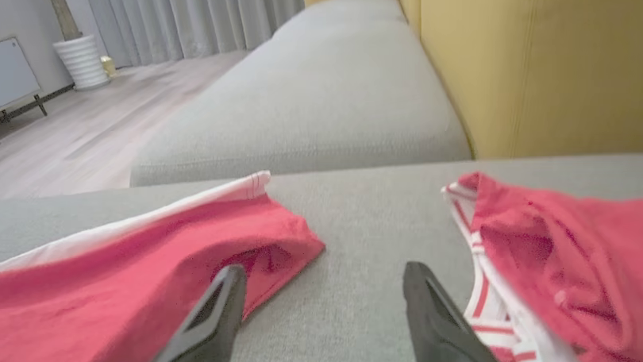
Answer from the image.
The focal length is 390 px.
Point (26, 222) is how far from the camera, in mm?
413 mm from the camera.
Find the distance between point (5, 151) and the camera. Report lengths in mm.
About 2064 mm.
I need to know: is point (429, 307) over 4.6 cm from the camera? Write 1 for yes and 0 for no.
1
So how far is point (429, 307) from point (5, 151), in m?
Close to 2.610 m.
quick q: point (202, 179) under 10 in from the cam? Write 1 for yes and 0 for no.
0
